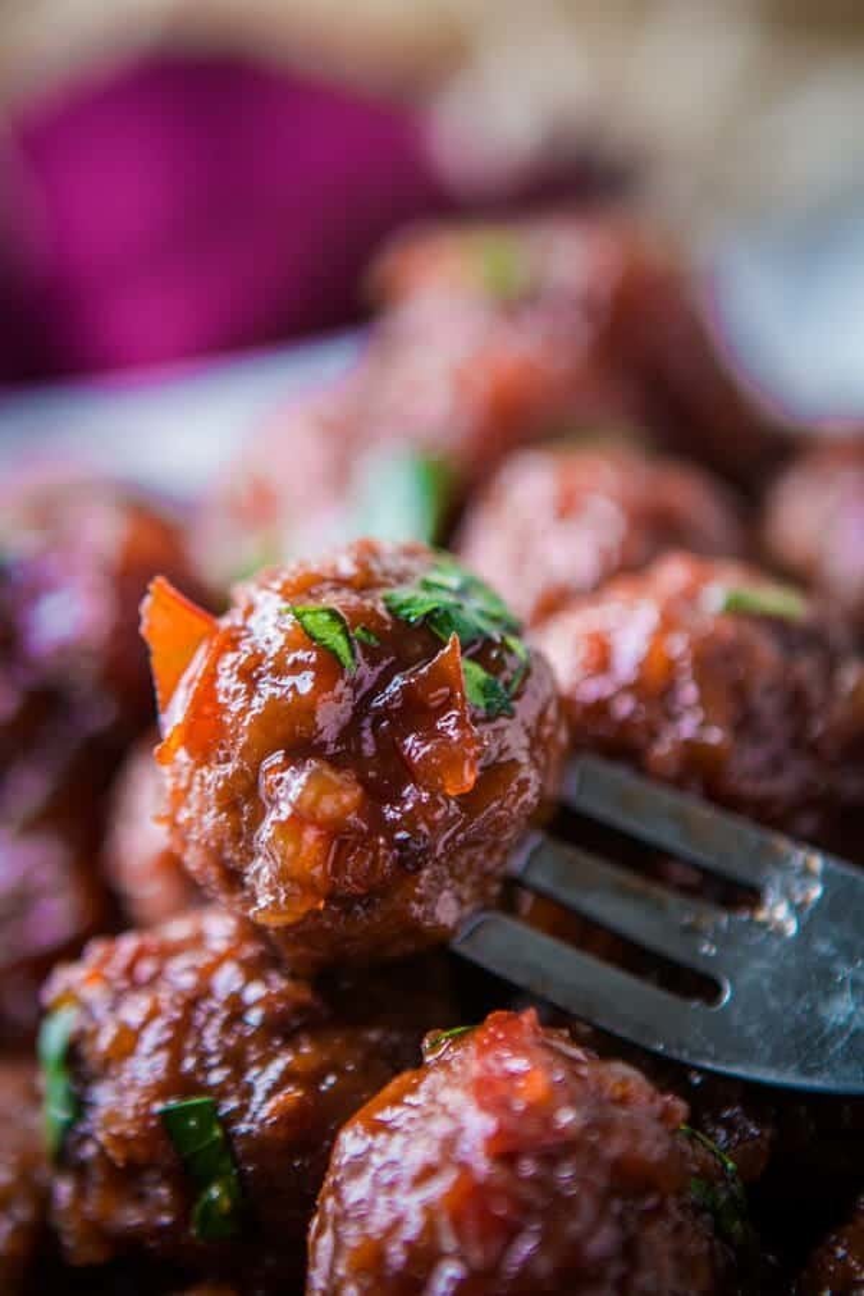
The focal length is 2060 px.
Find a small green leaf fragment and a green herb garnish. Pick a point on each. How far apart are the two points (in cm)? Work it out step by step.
Small green leaf fragment: pixel (58, 1077), depth ≈ 15.8 cm
Green herb garnish: pixel (467, 624), depth ≈ 14.9 cm
Gap in the image plane ≈ 4.7 cm
Depth gap = 15.8 - 14.9 = 0.9 cm
Total distance = sqrt(gap in the image plane^2 + depth gap^2) = sqrt(4.7^2 + 0.9^2) = 4.8 cm
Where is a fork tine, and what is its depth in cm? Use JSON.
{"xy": [581, 984], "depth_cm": 15.3}
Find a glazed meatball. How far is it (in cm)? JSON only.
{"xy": [352, 749], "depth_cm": 14.3}
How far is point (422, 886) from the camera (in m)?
0.145
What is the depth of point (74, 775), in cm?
20.9
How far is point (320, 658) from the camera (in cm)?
14.2
